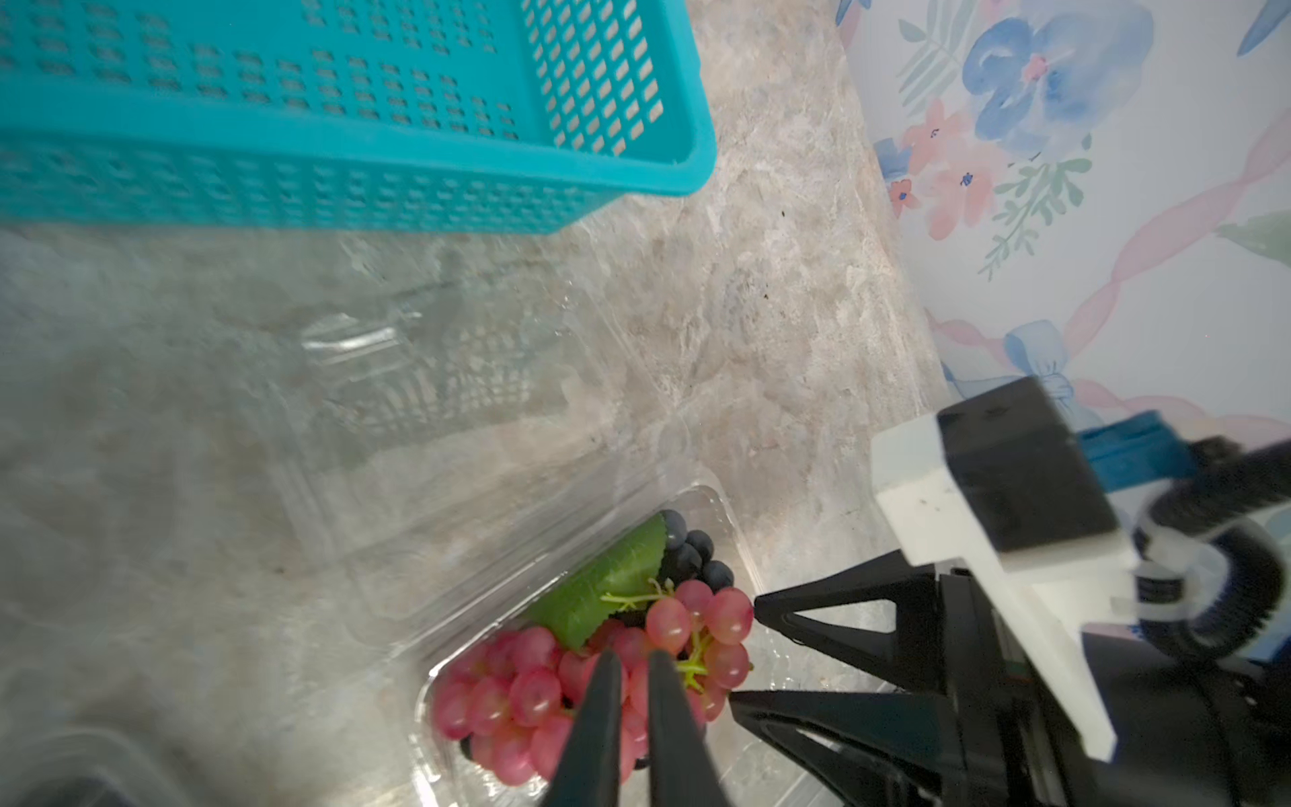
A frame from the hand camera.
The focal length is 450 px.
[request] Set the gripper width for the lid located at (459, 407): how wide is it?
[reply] 0.183m
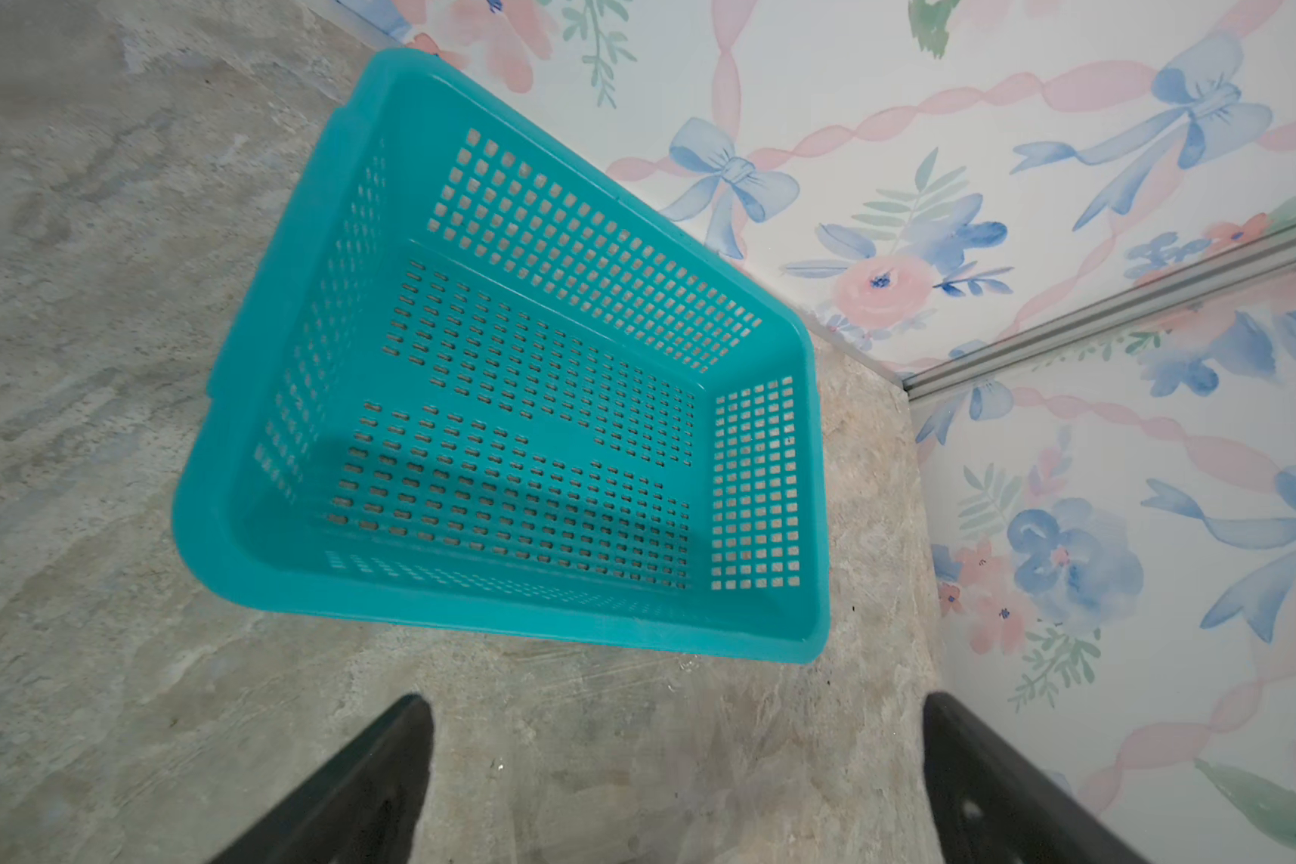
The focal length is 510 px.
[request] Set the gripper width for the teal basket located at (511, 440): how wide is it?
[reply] 0.259m
